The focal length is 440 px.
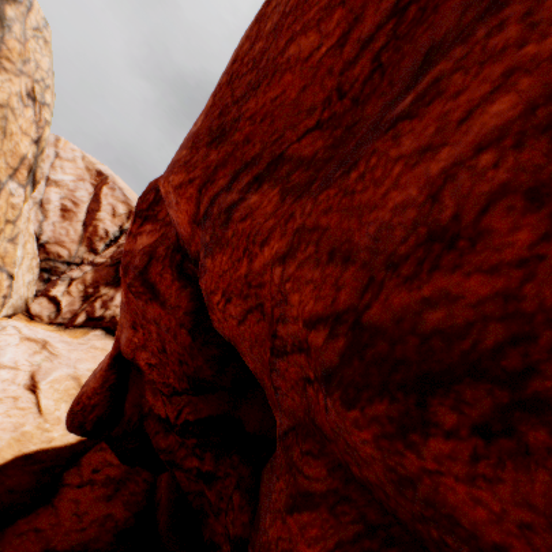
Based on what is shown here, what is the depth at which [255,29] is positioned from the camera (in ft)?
13.1

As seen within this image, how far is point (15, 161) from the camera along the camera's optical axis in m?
20.0

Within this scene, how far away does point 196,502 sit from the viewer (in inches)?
300

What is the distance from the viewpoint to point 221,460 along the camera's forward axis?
22.5 ft

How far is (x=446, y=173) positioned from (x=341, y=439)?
4.18ft

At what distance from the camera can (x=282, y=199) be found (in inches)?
119

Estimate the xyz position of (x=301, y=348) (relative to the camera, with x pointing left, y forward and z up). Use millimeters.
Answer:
(-147, 2571, -441)

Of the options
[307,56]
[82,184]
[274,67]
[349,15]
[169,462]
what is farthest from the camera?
[82,184]

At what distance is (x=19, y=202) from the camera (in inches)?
807

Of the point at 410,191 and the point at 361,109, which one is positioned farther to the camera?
the point at 361,109

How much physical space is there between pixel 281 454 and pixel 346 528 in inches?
34.1

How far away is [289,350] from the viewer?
9.01ft

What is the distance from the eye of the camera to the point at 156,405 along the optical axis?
8916mm

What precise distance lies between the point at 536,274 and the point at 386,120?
48.8 inches

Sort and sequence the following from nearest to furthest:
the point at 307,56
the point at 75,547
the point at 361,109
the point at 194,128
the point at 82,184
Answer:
the point at 361,109
the point at 307,56
the point at 194,128
the point at 75,547
the point at 82,184

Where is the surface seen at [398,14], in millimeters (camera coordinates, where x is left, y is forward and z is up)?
(-693, 2793, 1485)

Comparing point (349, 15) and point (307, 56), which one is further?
point (307, 56)

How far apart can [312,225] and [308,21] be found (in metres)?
1.71

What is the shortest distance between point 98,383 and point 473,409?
10.7m

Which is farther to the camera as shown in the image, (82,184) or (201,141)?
(82,184)

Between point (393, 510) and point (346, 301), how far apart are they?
3.44 ft

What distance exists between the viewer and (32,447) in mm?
16899

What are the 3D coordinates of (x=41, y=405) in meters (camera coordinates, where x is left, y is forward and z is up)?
(10.33, 17.93, -5.71)
